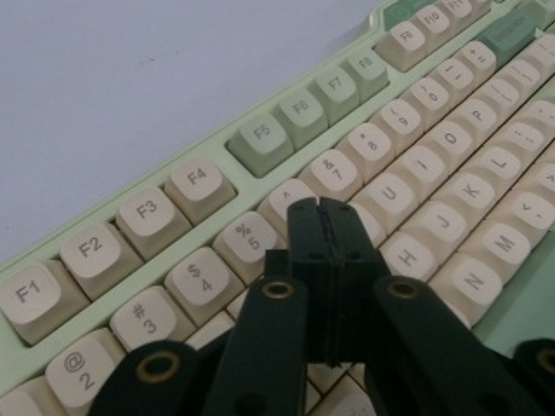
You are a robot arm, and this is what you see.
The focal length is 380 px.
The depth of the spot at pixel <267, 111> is 0.141 m.
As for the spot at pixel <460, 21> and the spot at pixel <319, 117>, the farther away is the spot at pixel <460, 21>.
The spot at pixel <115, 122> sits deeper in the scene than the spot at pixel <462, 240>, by 0.057 m.
